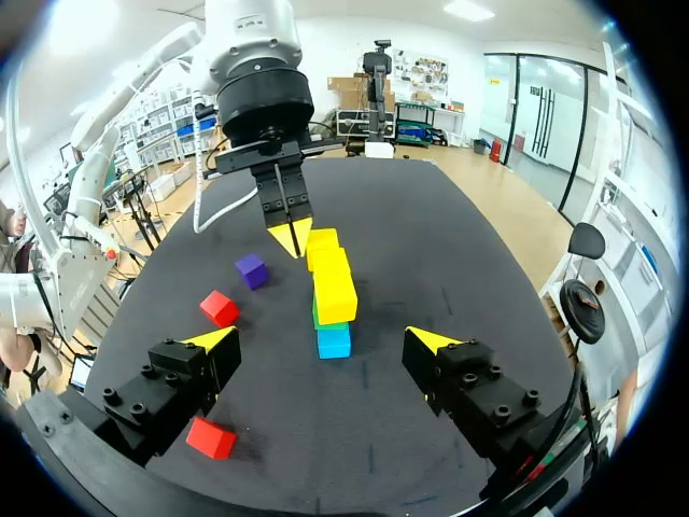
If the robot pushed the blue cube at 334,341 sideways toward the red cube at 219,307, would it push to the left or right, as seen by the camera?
Left

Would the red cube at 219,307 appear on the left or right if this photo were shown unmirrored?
Left

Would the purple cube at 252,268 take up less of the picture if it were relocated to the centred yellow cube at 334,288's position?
No

